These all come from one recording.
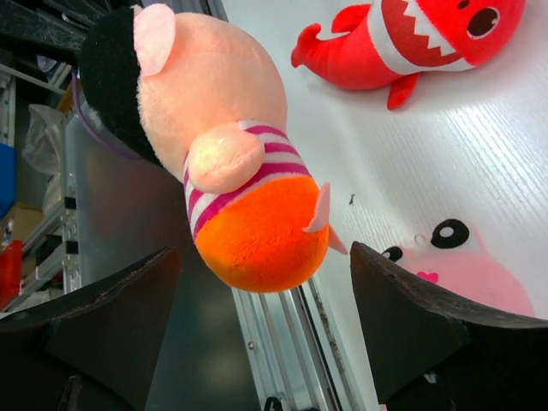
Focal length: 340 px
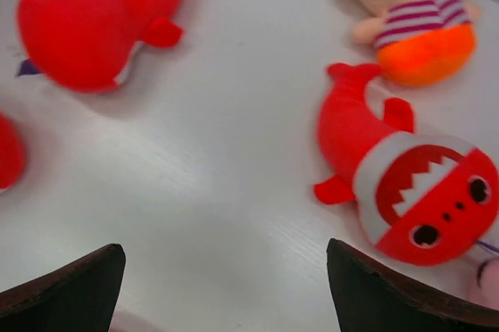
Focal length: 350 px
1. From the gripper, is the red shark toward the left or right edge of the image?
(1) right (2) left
(1)
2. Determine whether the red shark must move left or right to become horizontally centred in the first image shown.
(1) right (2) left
(2)
